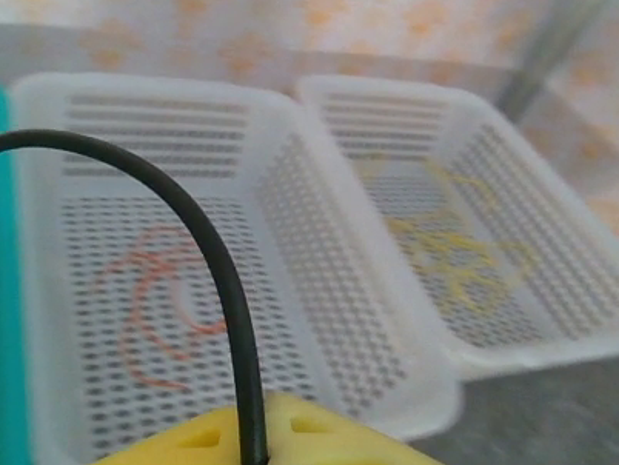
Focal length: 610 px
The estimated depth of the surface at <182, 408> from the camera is 16.9 inches.
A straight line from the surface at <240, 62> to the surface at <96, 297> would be 11.9 inches long.
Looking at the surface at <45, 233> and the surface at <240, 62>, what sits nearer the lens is the surface at <45, 233>.
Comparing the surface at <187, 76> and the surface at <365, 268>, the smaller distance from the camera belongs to the surface at <365, 268>.
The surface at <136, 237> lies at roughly 20.5 inches from the camera.
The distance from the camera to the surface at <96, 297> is 18.3 inches.
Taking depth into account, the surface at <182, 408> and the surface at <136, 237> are 6.4 inches apart.
